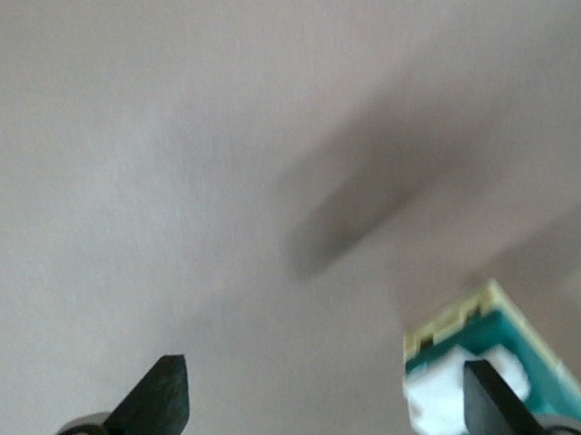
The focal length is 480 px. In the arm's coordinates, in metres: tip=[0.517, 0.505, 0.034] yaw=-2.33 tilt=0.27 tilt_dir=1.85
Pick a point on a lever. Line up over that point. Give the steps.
Lever: at (436, 398)
Where the gripper would land: (343, 304)
Gap right in the image ≈ 0.038 m
Gap up in the image ≈ -0.014 m
Image right, in the arm's axes = (cos(yaw), sin(yaw)) = (cos(-2.33), sin(-2.33)) = (-0.688, -0.725)
Image up, in the arm's axes = (-sin(yaw), cos(yaw)) = (0.725, -0.688)
Move = gap right × image right + gap up × image up = 0.038 × (-0.688, -0.725) + (-0.014) × (0.725, -0.688) = (-0.036, -0.018) m
Goal = tip + move = (0.517, 0.505) + (-0.036, -0.018) = (0.481, 0.487) m
Length of the move = √((-0.036)² + (-0.018)²) = 0.040 m
Lined up to begin with (within 0.02 m)? 0.040 ≥ 0.02, so no
